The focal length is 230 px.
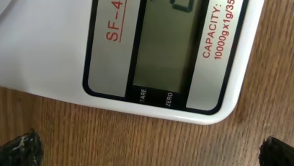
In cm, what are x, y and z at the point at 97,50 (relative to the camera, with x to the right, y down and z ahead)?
(-1.9, -1.2, 8.9)

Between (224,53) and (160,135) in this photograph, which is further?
(160,135)

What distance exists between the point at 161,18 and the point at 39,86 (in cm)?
5.5

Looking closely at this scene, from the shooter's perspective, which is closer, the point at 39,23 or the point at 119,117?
the point at 39,23

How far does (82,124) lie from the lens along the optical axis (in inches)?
4.91

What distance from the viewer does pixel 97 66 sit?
91 mm

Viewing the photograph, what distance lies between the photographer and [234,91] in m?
0.09

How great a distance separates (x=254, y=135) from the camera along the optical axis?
0.365 feet

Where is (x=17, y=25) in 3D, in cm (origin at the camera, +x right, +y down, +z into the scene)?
(-4.9, -2.2, 8.9)

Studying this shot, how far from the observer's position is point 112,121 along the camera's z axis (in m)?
0.12

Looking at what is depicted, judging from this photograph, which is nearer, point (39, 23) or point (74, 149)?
point (39, 23)

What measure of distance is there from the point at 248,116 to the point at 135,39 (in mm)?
64

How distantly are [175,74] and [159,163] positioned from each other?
0.06m

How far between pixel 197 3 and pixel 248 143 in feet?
0.24

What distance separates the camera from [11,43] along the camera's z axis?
0.298ft

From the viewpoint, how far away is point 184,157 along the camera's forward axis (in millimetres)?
120

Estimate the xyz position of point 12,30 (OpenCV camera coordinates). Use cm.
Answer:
(-5.1, -2.0, 8.9)

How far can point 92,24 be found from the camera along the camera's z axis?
8.7 cm

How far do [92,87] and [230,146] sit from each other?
72 mm

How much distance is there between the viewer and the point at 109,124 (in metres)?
0.12

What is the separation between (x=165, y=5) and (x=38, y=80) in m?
0.06
